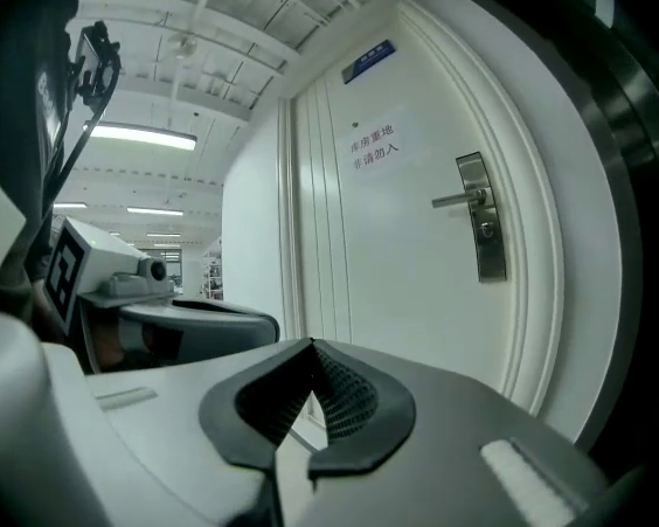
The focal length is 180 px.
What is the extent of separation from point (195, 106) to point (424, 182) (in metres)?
2.19

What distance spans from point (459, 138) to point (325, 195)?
21.42 inches

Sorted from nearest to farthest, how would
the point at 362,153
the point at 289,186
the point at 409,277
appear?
the point at 409,277
the point at 362,153
the point at 289,186

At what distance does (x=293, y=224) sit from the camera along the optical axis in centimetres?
87.5

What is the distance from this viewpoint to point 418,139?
0.46 m

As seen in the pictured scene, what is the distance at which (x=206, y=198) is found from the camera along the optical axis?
262.0 cm

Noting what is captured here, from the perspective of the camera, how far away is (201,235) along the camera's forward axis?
10.842 feet

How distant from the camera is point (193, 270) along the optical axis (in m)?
3.35

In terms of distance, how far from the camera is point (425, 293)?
1.564 feet

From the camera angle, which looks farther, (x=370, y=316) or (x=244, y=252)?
(x=244, y=252)

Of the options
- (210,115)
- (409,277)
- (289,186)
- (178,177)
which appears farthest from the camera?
(178,177)

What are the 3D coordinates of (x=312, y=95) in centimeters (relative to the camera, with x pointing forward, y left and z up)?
(78.9, 8.1, 98.6)

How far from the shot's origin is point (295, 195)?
891 millimetres

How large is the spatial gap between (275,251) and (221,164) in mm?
2282

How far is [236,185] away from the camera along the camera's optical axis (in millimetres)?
1524

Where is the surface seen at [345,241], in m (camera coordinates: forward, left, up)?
(0.681, -0.061, 0.086)

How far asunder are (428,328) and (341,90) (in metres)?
1.06

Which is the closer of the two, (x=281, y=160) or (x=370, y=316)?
(x=370, y=316)

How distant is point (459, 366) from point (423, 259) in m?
0.32

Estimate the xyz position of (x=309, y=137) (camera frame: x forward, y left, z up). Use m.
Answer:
(0.818, 0.100, 0.676)

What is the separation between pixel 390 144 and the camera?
1.716 ft

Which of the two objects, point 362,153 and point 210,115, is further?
point 210,115

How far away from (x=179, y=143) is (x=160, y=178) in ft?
4.55
